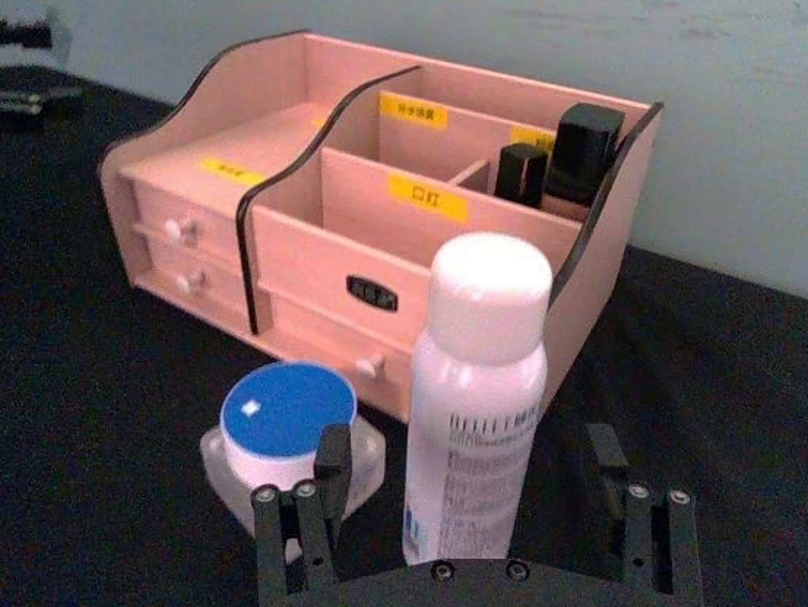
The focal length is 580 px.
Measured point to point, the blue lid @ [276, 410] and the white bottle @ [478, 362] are 10.6 centimetres apart.
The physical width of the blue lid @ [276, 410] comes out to 5.2 centimetres.
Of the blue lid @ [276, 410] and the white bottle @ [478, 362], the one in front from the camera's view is the white bottle.
